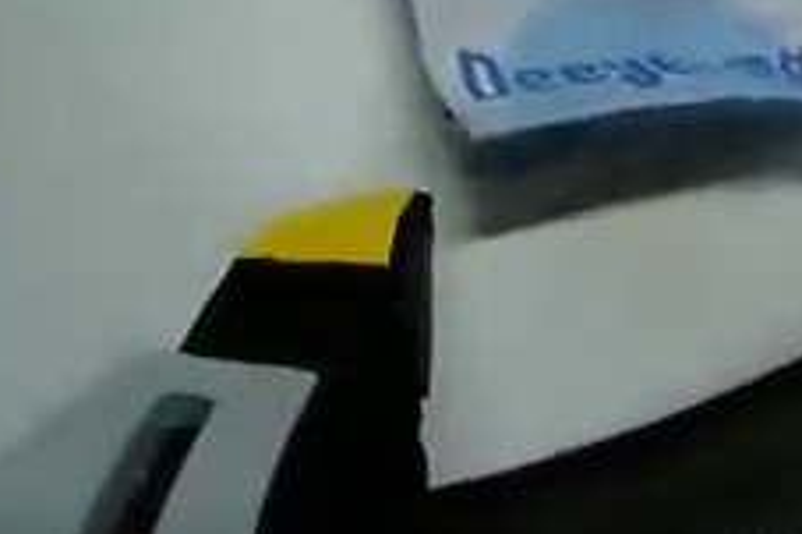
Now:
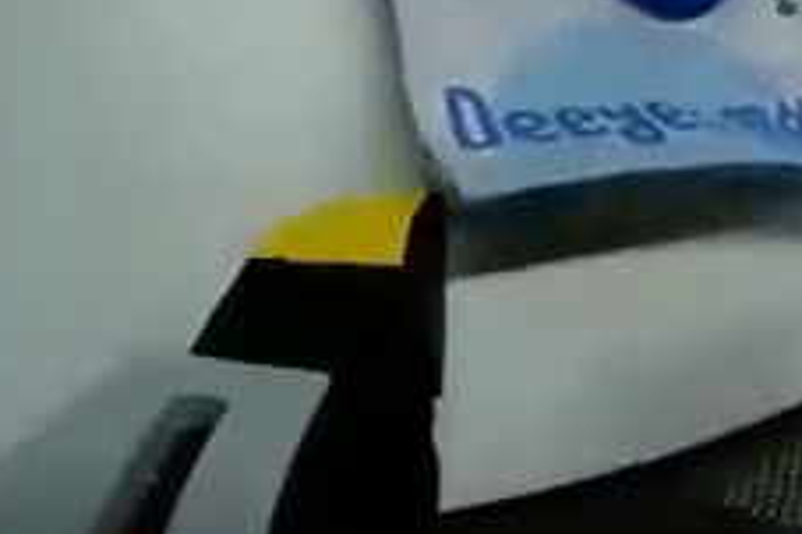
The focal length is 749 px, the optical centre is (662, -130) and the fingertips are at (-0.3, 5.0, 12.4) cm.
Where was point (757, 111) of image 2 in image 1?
[760, 59]
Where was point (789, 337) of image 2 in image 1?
out of view
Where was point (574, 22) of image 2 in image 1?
out of view
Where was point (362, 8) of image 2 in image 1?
out of view
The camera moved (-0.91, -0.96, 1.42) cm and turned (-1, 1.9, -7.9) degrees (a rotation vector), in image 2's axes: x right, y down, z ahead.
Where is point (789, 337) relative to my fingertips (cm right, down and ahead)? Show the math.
In image 1: out of view, so can't triangulate
Depth ≈ 14.0 cm
Right of the camera ≈ 2.8 cm
Down from the camera ≈ 10.3 cm
From the fingertips = (right, down, depth) − fingertips = (2.8, 10.3, 14.0) − (-0.3, 5.0, 12.4) = (3.1, 5.3, 1.6) cm
Between the fingers? no
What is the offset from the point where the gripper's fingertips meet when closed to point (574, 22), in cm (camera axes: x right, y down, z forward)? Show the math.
In image 1: out of view, so can't triangulate
Depth ≈ 15.0 cm
Right of the camera = (x − centre x) × depth / focal length = (574 − 662) × 15.0 / 749 = -1.8 cm
Down from the camera = (y − centre y) × depth / focal length = (22 − (-130)) × 15.0 / 749 = 3.0 cm
From the fingertips = (right, down, depth) − fingertips = (-1.8, 3.0, 15.0) − (-0.3, 5.0, 12.4) = (-1.5, -2.0, 2.6) cm
Between the fingers? no
